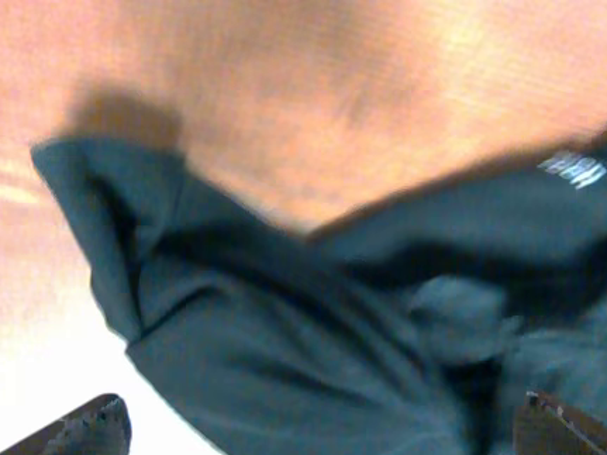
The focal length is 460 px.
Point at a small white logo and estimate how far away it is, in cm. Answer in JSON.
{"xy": [582, 169], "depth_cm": 26.6}
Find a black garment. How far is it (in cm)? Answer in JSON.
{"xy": [347, 350], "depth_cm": 22.9}
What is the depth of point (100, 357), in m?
0.25
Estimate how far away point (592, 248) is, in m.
0.28
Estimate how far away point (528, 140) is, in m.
0.29
